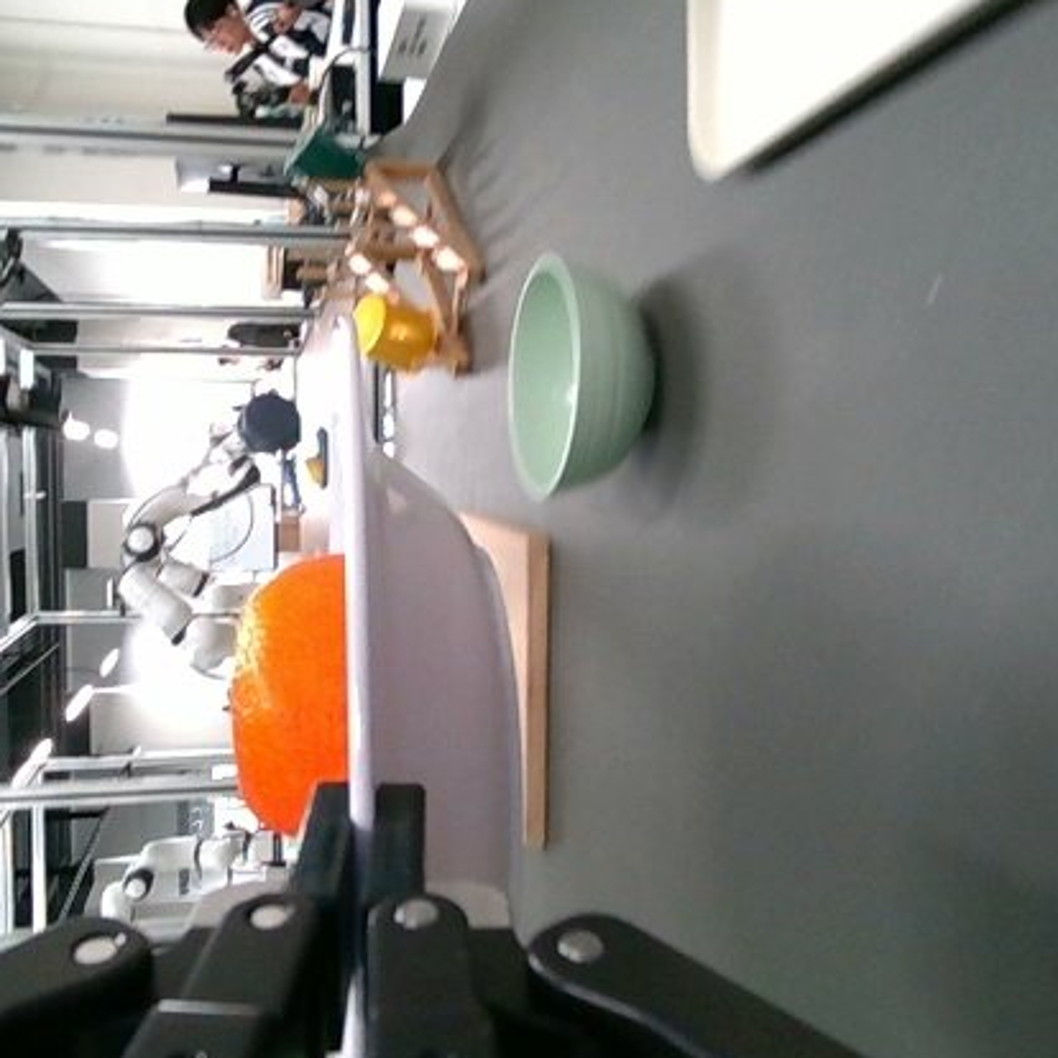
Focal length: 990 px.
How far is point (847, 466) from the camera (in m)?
0.36
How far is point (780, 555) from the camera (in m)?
0.41
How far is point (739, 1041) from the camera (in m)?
0.10
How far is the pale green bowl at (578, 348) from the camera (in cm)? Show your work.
Actual size: about 11.2 cm
Opposite edges: (581, 269), (581, 481)
Size in the image = 481 - 269 = 212 px
Depth = focal length * actual size / size in the image = 990 * 11.2 / 212 = 52.3 cm
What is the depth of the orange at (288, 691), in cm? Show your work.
Actual size: about 5.7 cm
Opposite edges: (288, 566), (288, 831)
Size in the image = 831 - 566 = 265 px
Depth = focal length * actual size / size in the image = 990 * 5.7 / 265 = 21.3 cm
